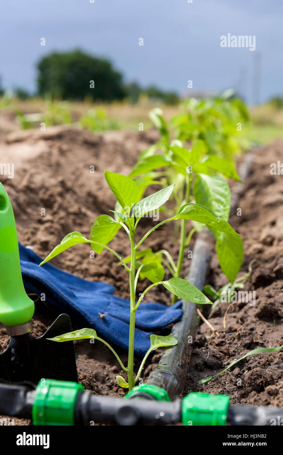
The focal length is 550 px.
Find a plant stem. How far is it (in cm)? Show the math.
Position in the image: (131, 316)
Opposite edges: (130, 391), (132, 232)
Span in pixels = sqrt((132 - 130)^2 + (391 - 232)^2) = 159 px
Actual span: about 14.9 cm
Distance = focal length * actual span / span in pixels = 550 * 14.9 / 159 = 51.5 cm
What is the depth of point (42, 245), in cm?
76.3
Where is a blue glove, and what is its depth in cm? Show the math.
Position in the image: (95, 303)
Opposite edges: (21, 270), (161, 329)
Span in pixels = sqrt((161 - 21)^2 + (329 - 270)^2) = 152 px
Actual span: about 17.2 cm
Distance = focal length * actual span / span in pixels = 550 * 17.2 / 152 = 62.2 cm
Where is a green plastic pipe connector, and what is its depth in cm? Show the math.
Position in the image: (55, 402)
Opposite edges: (38, 425), (71, 382)
Span in pixels = sqrt((71 - 38)^2 + (425 - 382)^2) = 54 px
Actual span: about 4.1 cm
Distance = focal length * actual span / span in pixels = 550 * 4.1 / 54 = 41.8 cm
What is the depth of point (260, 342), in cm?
57.3
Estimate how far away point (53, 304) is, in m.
0.62
